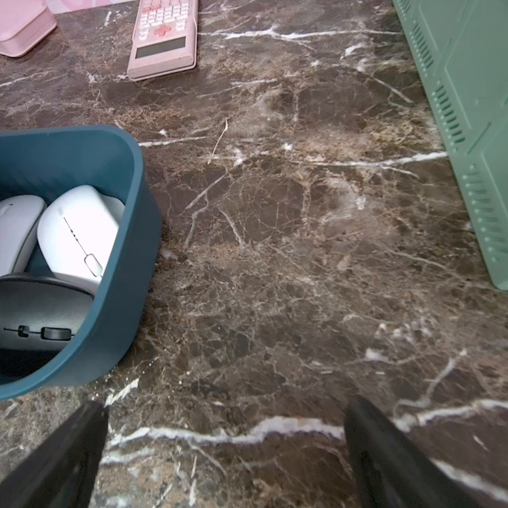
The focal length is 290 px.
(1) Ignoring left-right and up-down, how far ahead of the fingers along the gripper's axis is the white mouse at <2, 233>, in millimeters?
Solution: About 147 mm
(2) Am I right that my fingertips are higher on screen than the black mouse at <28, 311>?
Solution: No
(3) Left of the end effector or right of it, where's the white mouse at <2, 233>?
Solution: Left
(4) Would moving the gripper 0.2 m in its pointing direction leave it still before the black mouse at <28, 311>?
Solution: No
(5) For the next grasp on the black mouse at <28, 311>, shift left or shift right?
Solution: Left
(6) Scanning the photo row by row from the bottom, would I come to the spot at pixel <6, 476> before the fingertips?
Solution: Yes
